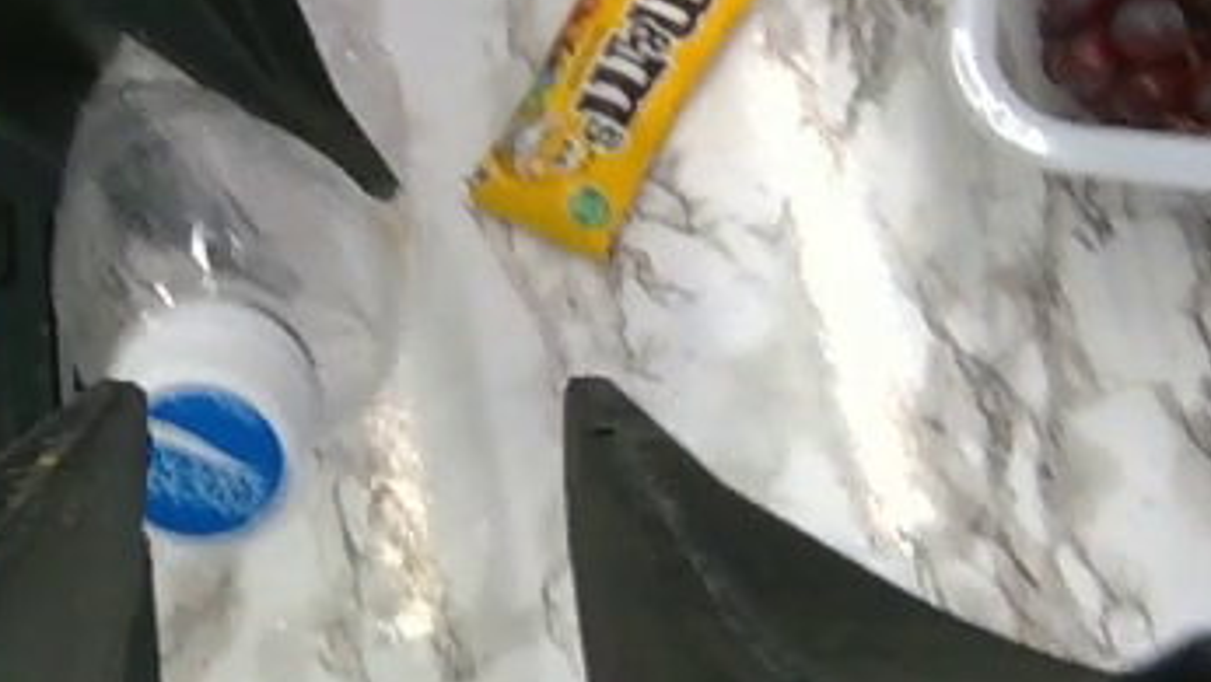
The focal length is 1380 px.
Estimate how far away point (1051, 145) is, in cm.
37.1
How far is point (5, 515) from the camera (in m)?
0.104
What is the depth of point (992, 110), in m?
0.379
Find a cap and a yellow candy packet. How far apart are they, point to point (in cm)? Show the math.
Cap: pixel (218, 456), depth ≈ 18.9 cm
Yellow candy packet: pixel (621, 85), depth ≈ 49.9 cm
Difference across the image ≈ 13.3 cm
Depth difference = 49.9 − 18.9 = 31.0 cm
Total distance = √(difference across the image² + depth difference²) = √(13.3² + 31.0²) = 33.7 cm
